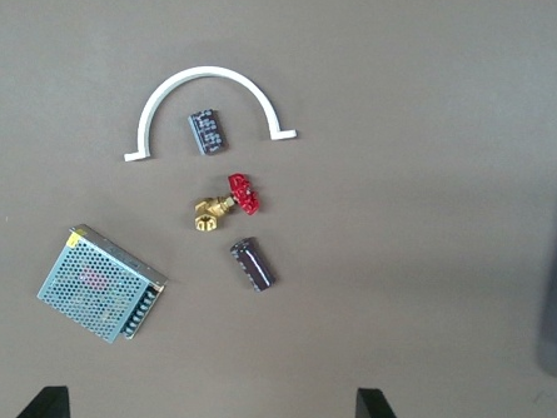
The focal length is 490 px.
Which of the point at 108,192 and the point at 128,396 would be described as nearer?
the point at 108,192

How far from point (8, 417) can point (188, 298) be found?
316 millimetres

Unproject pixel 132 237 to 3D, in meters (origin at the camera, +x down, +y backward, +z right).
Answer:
(0.035, -0.593, -0.183)

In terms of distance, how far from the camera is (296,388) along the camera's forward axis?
2.027 ft

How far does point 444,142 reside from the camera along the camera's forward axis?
572 millimetres

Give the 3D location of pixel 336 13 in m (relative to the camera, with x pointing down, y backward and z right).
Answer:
(-0.217, -0.552, 0.063)

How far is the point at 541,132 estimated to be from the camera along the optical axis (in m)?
0.57

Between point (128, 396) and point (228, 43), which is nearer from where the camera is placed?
point (228, 43)

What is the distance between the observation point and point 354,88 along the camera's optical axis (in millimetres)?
564

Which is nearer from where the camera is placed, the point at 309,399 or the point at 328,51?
the point at 328,51

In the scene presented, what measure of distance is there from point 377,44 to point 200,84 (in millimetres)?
204

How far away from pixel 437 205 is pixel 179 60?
344 millimetres

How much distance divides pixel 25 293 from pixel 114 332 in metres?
0.14

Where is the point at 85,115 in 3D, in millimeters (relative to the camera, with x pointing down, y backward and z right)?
(-112, -572, -232)

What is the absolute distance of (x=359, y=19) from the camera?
0.55 metres

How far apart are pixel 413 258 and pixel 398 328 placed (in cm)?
9.0

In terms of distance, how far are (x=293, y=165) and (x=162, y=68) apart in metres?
0.19

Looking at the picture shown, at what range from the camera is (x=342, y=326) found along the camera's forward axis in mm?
605

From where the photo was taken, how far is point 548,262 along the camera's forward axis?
23.24 inches

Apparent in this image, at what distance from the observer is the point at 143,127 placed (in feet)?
1.81

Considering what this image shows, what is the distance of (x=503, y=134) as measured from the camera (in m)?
0.57
